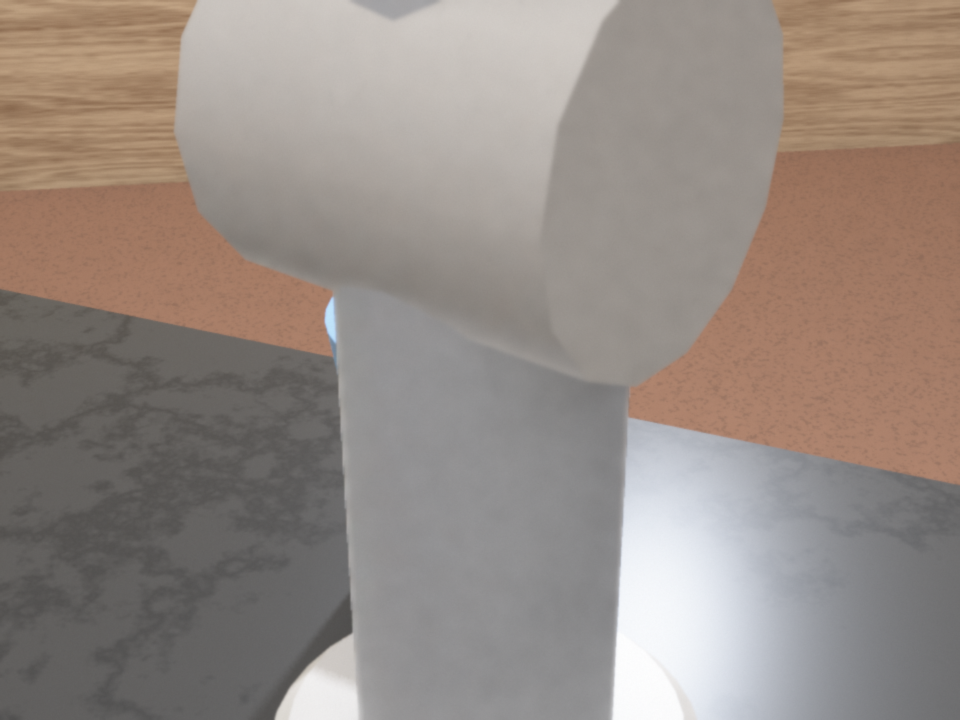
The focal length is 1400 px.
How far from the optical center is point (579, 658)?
25.8 cm

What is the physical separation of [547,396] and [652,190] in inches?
1.58

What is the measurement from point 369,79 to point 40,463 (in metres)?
0.284

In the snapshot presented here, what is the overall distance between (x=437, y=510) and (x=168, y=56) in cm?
298.0

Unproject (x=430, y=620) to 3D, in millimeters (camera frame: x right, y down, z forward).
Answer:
(-9, 46, 249)

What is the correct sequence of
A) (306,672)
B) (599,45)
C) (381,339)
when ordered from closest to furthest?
(599,45)
(381,339)
(306,672)

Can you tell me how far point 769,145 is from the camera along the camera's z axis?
0.766ft

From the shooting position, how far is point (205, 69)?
0.221m

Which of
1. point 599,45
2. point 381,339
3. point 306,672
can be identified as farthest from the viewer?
point 306,672

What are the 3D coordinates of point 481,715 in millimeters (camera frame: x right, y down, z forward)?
(0, 65, 256)

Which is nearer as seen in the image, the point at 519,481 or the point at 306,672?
the point at 519,481

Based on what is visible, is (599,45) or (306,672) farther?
(306,672)

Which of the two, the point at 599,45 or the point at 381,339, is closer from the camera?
the point at 599,45

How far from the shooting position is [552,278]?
19.2 centimetres

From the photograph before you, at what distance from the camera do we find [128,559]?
40.0 cm

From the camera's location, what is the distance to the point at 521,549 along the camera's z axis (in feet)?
0.786

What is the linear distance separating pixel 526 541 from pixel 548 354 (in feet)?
0.150

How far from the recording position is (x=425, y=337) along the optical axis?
0.223 metres

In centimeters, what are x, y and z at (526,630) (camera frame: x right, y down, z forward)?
(0.8, 4.8, 24.8)

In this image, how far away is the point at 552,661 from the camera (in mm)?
255

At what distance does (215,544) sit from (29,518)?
0.060 metres

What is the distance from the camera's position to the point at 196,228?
2.944 meters

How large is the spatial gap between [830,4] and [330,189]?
10.500ft
